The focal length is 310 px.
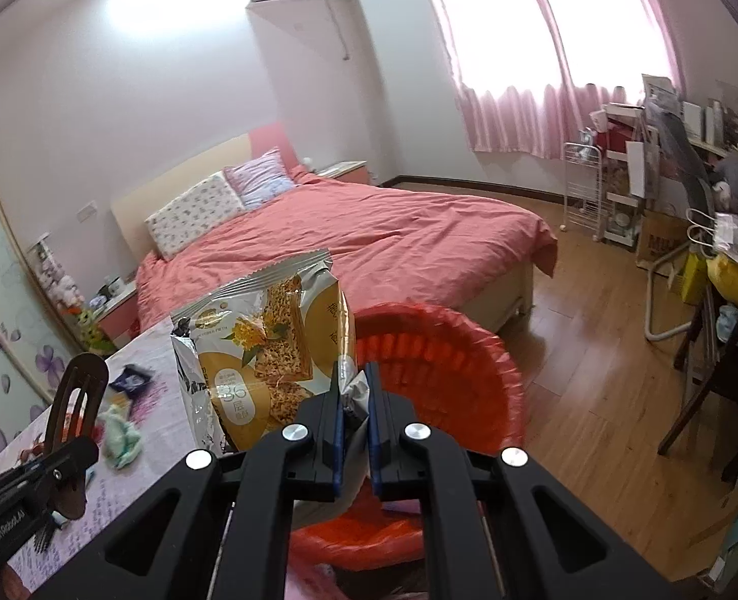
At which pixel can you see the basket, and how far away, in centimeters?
(438,363), 34.0 centimeters

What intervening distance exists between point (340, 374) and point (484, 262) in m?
0.828

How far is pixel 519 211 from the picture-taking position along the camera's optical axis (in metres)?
0.999

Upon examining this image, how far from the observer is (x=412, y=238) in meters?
1.015

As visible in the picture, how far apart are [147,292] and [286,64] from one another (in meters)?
2.091

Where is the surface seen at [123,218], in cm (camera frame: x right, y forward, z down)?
(-170.2, 162.6, -56.4)

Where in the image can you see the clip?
(76, 395)

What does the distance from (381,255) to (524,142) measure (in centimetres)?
167.5

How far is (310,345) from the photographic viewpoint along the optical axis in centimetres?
13.9

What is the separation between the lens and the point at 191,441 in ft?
0.829

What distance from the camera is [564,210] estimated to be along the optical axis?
1644 millimetres

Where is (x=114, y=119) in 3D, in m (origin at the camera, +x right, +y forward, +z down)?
(-1.780, 1.366, -1.270)

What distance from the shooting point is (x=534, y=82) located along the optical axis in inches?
58.00

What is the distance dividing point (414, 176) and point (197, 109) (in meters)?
2.100

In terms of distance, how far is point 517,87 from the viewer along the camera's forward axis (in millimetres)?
1587

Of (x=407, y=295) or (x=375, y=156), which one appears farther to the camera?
(x=375, y=156)

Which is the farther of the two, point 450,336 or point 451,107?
point 451,107

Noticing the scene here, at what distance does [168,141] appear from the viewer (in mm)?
1701

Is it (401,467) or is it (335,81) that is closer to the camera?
(401,467)
